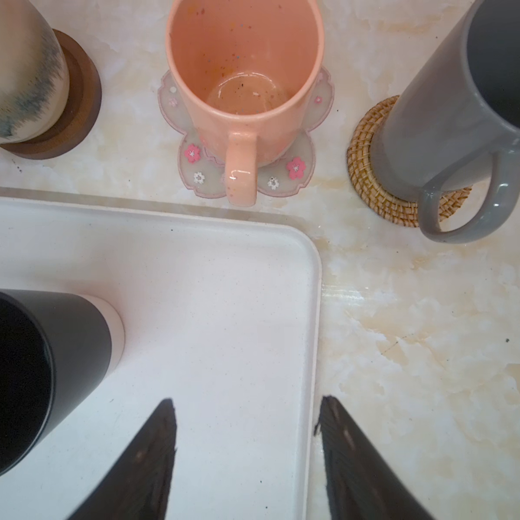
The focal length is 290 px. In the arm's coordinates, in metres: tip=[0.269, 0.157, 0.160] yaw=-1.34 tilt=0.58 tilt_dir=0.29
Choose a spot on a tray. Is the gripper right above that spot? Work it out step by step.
Tray: pixel (212, 287)
Going straight down, the gripper lands at: (250, 336)
Offset right in the picture ≈ -0.030 m
Offset up in the picture ≈ 0.037 m
Picture right, in the arm's axes = (cos(yaw), sin(yaw)) = (cos(-1.34), sin(-1.34)) = (0.229, -0.973)
Picture up, in the arm's axes = (-sin(yaw), cos(yaw)) = (0.973, 0.229)
Move = offset right × picture right + offset up × picture up = -0.030 × (0.229, -0.973) + 0.037 × (0.973, 0.229) = (0.029, 0.038) m
New position = tip + move = (0.269, 0.157) + (0.029, 0.038) = (0.298, 0.195) m
Distance to move = √(0.029² + 0.038²) = 0.048 m
Lined up (within 0.02 m)? 0.048 ≥ 0.02, so no
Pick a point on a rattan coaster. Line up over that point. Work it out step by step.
Rattan coaster: pixel (394, 210)
Going straight down, the gripper lands at: (250, 336)
Offset right in the picture ≈ 0.121 m
Offset up in the picture ≈ 0.097 m
Picture right, in the arm's axes = (cos(yaw), sin(yaw)) = (cos(-1.34), sin(-1.34)) = (0.229, -0.973)
Picture up, in the arm's axes = (-sin(yaw), cos(yaw)) = (0.973, 0.229)
Move = offset right × picture right + offset up × picture up = 0.121 × (0.229, -0.973) + 0.097 × (0.973, 0.229) = (0.122, -0.096) m
New position = tip + move = (0.269, 0.157) + (0.122, -0.096) = (0.391, 0.061) m
Distance to move = √(0.122² + (-0.096)²) = 0.155 m
Lined up already (within 0.02 m)? 0.155 ≥ 0.02, so no
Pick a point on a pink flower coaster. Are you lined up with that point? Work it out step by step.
Pink flower coaster: pixel (284, 176)
Going straight down, the gripper lands at: (250, 336)
Offset right in the picture ≈ 0.031 m
Offset up in the picture ≈ 0.126 m
Picture right, in the arm's axes = (cos(yaw), sin(yaw)) = (cos(-1.34), sin(-1.34)) = (0.229, -0.973)
Picture up, in the arm's axes = (-sin(yaw), cos(yaw)) = (0.973, 0.229)
Move = offset right × picture right + offset up × picture up = 0.031 × (0.229, -0.973) + 0.126 × (0.973, 0.229) = (0.130, -0.001) m
New position = tip + move = (0.269, 0.157) + (0.130, -0.001) = (0.399, 0.156) m
Distance to move = √(0.130² + (-0.001)²) = 0.130 m
Lined up (within 0.02 m)? 0.130 ≥ 0.02, so no
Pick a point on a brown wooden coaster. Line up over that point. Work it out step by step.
Brown wooden coaster: pixel (71, 128)
Going straight down, the gripper lands at: (250, 336)
Offset right in the picture ≈ -0.152 m
Offset up in the picture ≈ 0.163 m
Picture right, in the arm's axes = (cos(yaw), sin(yaw)) = (cos(-1.34), sin(-1.34)) = (0.229, -0.973)
Picture up, in the arm's axes = (-sin(yaw), cos(yaw)) = (0.973, 0.229)
Move = offset right × picture right + offset up × picture up = -0.152 × (0.229, -0.973) + 0.163 × (0.973, 0.229) = (0.124, 0.185) m
New position = tip + move = (0.269, 0.157) + (0.124, 0.185) = (0.393, 0.342) m
Distance to move = √(0.124² + 0.185²) = 0.223 m
Lined up already (within 0.02 m)? 0.223 ≥ 0.02, so no
